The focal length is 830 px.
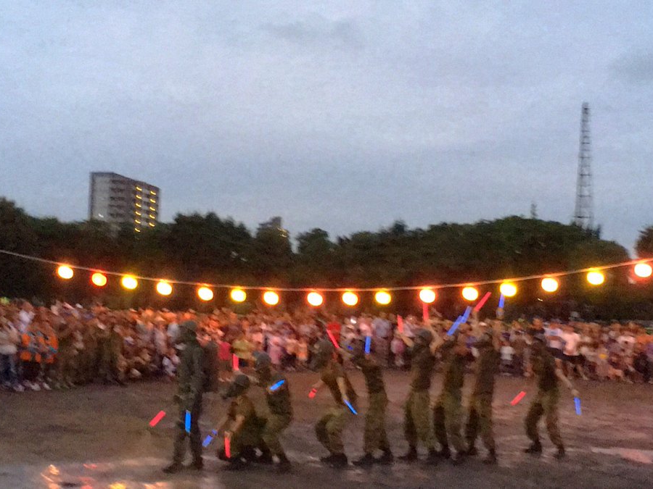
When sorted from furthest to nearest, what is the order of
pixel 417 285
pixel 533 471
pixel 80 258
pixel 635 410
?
pixel 80 258, pixel 417 285, pixel 635 410, pixel 533 471

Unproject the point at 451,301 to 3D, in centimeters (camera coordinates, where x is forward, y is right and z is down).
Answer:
(3799, 577, 264)

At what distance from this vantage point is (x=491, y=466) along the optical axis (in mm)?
10613

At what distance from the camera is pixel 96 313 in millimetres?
20337

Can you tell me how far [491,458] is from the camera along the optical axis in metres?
10.8

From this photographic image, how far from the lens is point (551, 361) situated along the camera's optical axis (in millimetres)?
11114

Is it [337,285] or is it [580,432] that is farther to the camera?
[337,285]

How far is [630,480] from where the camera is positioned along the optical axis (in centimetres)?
990

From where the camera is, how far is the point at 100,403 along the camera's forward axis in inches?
624

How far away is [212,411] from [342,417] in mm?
5182

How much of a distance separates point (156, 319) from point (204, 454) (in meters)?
11.9

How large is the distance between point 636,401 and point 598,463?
8.26m

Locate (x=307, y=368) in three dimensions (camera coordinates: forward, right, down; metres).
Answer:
(25.59, -0.59, 3.83)

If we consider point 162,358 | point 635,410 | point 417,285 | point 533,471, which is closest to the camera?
point 533,471

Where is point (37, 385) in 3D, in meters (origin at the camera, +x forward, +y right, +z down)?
(17.65, -6.10, 2.99)

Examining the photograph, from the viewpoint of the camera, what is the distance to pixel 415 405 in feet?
35.3

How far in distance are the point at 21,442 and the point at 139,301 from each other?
2860 centimetres

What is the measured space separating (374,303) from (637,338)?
17381 mm

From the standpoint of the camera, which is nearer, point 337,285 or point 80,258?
point 337,285

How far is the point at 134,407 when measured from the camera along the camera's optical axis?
15.6m

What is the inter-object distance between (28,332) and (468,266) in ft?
78.8

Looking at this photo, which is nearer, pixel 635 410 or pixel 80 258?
pixel 635 410

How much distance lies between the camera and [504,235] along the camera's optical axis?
1641 inches
